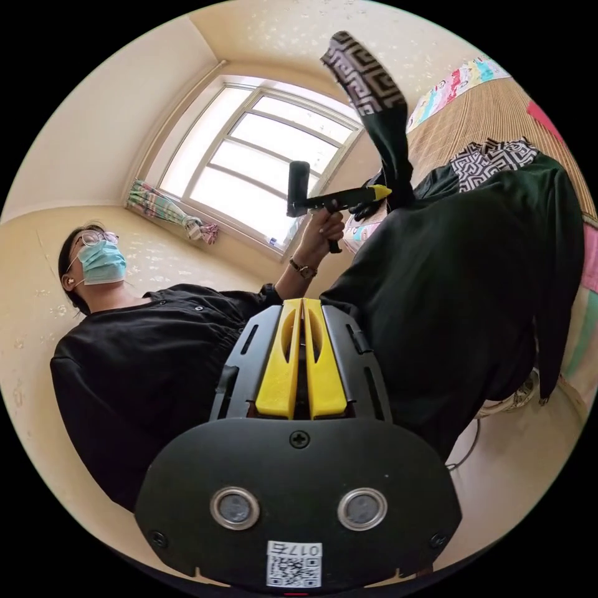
[INFO] point 278,244 vs point 451,300 nearer camera: Point 451,300.
[INFO] point 346,168 vs point 278,222 nearer camera: Point 346,168.
[INFO] depth to point 217,238: 1.69 m.
[INFO] point 244,211 observed depth: 1.79 m.
[INFO] point 280,256 distance from viewpoint: 1.77 m.
[INFO] measured distance point 280,256 to point 278,244: 0.14 m.
